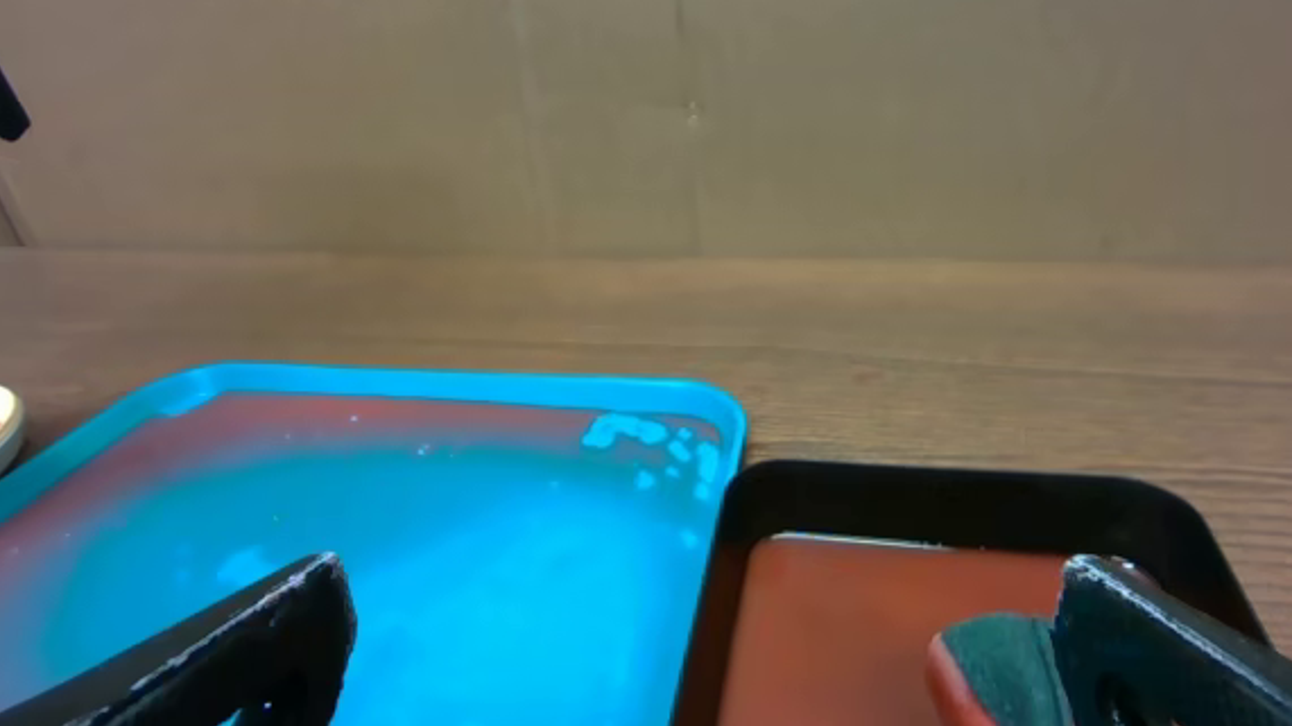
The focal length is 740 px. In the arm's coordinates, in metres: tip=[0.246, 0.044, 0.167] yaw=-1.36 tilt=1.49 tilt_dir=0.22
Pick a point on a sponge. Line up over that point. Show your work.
Sponge: pixel (992, 668)
Going straight down, the gripper lands: below the image
Offset right in the image ≈ 0.086 m
Offset up in the image ≈ 0.093 m
Image right, in the arm's axes = (cos(yaw), sin(yaw)) = (cos(-1.36), sin(-1.36)) = (0.209, -0.978)
Image up, in the arm's axes = (-sin(yaw), cos(yaw)) = (0.978, 0.209)
Move = offset right × image right + offset up × image up = 0.086 × (0.209, -0.978) + 0.093 × (0.978, 0.209) = (0.109, -0.065) m
Target = tip + move = (0.246, 0.044) + (0.109, -0.065) = (0.355, -0.021) m
Length of the move = √(0.109² + (-0.065)²) = 0.127 m
Lined up before the move (within 0.02 m)? 0.127 ≥ 0.02, so no
